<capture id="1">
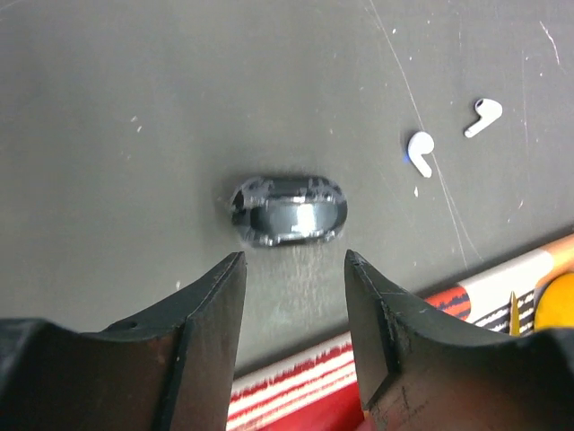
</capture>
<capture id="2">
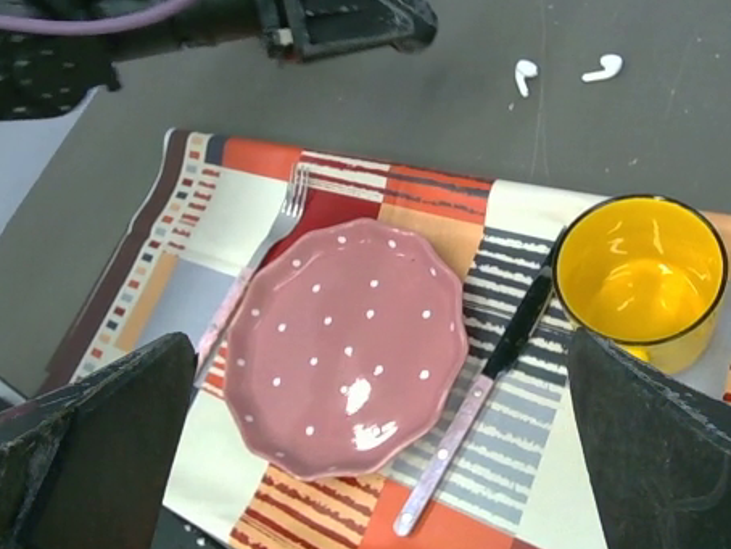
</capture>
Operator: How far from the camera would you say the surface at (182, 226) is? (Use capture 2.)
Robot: 0.610 m
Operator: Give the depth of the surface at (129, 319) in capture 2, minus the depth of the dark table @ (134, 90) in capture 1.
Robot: 0.418 m
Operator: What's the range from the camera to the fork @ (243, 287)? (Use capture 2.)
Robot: 0.541 m
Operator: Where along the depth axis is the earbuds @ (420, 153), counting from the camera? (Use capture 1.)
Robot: 0.238 m
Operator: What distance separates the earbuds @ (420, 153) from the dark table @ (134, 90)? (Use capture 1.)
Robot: 0.179 m
